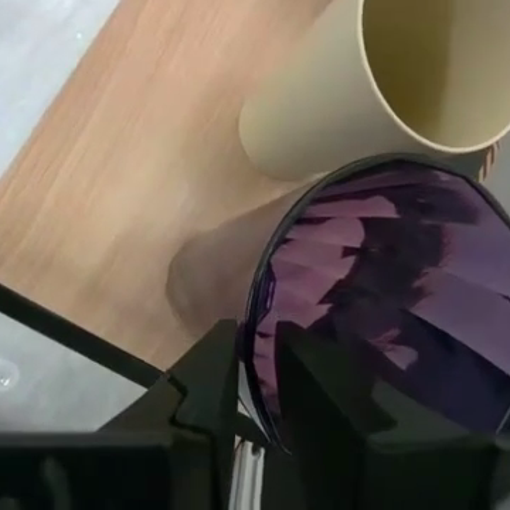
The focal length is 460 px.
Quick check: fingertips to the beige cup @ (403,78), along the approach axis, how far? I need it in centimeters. Approx. 12.4 centimeters
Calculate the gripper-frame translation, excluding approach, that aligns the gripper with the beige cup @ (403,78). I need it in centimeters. Right 7.3 centimeters, up 6.2 centimeters
